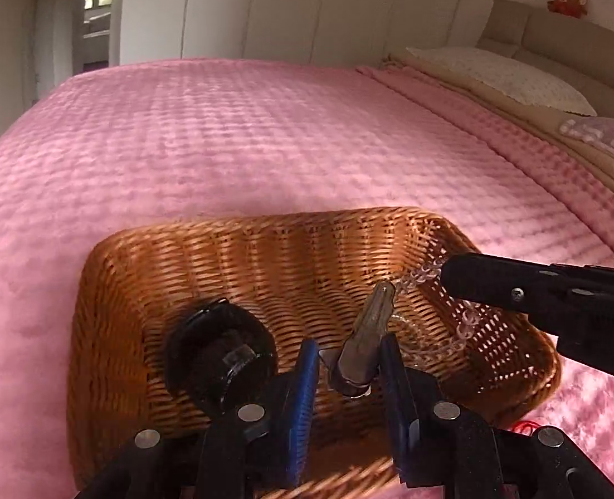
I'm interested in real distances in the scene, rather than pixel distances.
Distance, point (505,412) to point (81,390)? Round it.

It comes to 22 cm.

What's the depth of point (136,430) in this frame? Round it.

15 cm, roughly.

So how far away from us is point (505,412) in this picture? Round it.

15 cm.

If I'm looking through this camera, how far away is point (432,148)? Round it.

It's 62 cm away.

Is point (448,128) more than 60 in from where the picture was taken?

No

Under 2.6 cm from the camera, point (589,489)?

No

